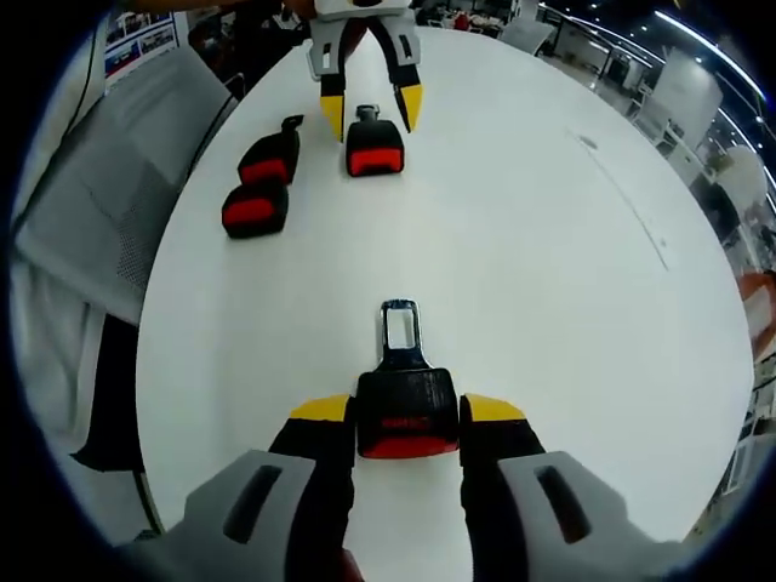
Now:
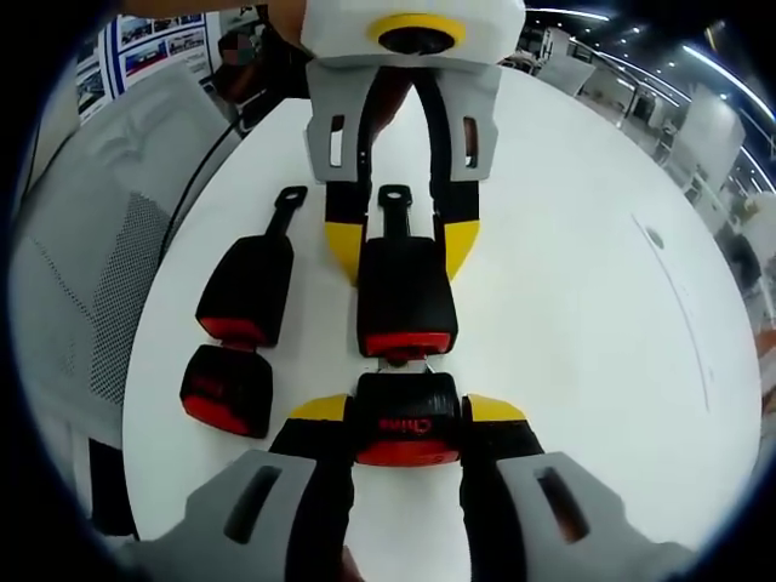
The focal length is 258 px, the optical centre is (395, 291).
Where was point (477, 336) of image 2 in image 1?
[420, 172]
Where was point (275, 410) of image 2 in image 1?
[287, 220]
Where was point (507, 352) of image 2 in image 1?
[442, 180]
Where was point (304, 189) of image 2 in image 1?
[301, 116]
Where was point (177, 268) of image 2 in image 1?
[203, 178]
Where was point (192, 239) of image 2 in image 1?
[213, 161]
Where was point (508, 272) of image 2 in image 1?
[442, 146]
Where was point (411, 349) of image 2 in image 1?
[374, 169]
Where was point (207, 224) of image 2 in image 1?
[225, 151]
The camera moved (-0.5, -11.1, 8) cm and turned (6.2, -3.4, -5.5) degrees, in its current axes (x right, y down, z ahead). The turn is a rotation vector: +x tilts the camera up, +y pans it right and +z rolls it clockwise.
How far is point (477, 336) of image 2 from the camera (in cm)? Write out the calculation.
In image 1: (420, 172)
Lens distortion: too large to triangulate
Depth by eye ≈ 15.3 cm
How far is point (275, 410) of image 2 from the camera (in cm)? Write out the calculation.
In image 1: (287, 220)
Lens distortion: too large to triangulate
Depth by eye ≈ 12.3 cm
